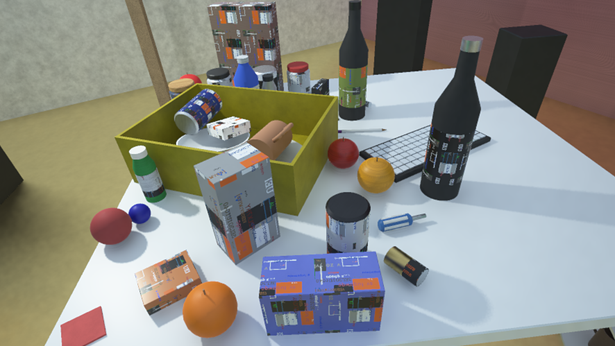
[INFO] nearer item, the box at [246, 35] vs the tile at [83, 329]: tile
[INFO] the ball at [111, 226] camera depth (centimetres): 59.3
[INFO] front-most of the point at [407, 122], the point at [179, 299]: point at [179, 299]
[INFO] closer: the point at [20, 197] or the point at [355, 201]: point at [355, 201]
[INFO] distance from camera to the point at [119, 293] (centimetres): 54.3
